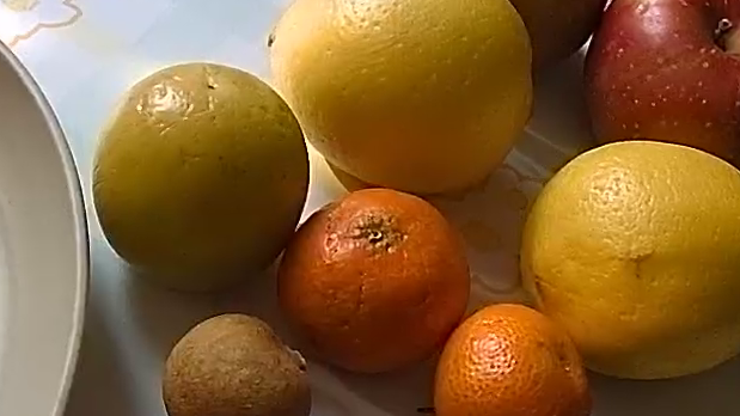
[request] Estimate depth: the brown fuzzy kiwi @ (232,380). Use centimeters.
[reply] 16.2 cm
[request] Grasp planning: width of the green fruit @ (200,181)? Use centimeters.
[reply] 4.3 cm
